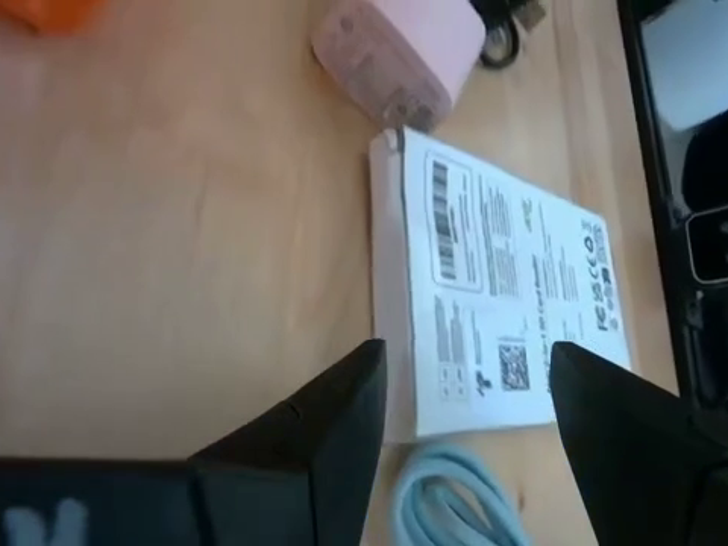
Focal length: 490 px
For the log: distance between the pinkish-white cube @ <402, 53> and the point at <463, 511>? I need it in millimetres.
125
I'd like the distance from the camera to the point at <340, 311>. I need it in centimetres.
12.6
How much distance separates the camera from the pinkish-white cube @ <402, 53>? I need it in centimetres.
13.4
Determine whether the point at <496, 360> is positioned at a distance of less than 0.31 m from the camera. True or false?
true
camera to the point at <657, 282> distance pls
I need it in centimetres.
26.1
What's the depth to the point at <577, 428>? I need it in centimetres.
8.6
